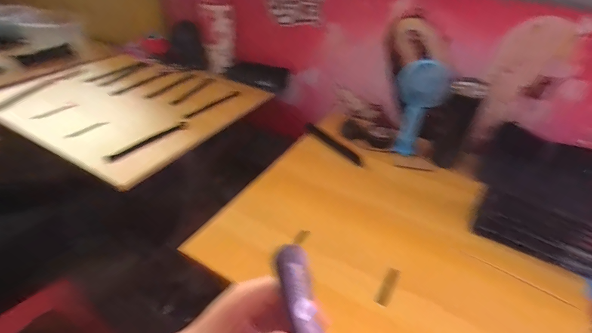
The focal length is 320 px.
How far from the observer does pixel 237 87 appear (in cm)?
97.7

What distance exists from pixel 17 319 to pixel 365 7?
3.909 feet

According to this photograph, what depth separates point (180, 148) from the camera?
785 millimetres

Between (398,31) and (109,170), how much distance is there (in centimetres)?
73.7

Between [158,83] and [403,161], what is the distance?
769 mm

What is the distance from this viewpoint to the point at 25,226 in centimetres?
85.4

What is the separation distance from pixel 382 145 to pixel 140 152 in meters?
0.580

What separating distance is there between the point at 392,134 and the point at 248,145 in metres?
0.429

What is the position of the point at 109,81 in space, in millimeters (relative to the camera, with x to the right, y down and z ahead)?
(-654, -296, 1114)

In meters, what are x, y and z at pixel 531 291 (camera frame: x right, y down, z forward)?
(0.360, 0.191, 0.486)

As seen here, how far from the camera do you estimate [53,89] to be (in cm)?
113.9

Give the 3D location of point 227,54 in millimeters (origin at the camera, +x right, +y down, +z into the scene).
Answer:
(-231, -378, 1079)

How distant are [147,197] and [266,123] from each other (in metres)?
0.408

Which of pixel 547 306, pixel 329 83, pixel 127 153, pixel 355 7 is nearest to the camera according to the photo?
pixel 547 306

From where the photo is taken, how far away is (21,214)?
2.795 feet

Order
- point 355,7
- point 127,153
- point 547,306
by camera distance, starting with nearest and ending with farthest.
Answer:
point 547,306
point 127,153
point 355,7

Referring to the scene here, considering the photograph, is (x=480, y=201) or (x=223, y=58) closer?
(x=480, y=201)

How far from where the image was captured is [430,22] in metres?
0.721

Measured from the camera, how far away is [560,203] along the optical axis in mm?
666

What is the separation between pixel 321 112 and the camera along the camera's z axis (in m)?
1.044

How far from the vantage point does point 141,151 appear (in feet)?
2.391

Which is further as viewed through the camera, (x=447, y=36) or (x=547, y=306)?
(x=447, y=36)

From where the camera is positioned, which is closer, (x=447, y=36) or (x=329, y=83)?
(x=447, y=36)
